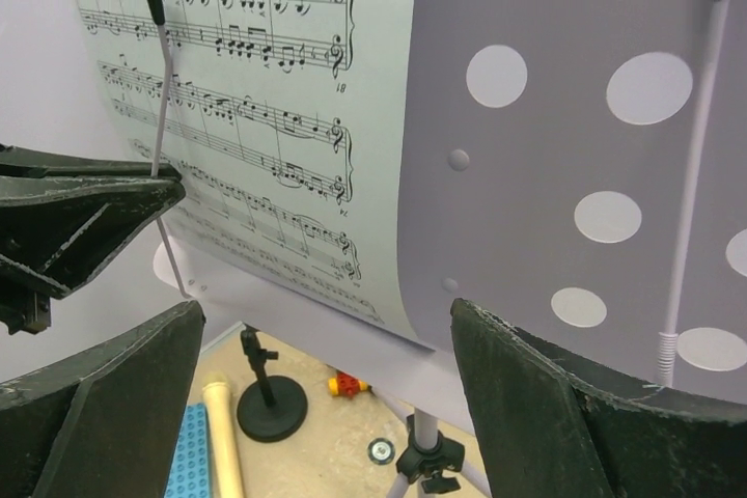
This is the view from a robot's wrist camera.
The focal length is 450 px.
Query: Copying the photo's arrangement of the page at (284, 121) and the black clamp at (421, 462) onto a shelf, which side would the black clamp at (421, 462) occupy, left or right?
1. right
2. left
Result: 1. right
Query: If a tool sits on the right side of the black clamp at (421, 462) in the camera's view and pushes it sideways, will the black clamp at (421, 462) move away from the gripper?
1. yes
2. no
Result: 2. no
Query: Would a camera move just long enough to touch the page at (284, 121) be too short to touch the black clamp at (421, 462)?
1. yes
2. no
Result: 1. yes
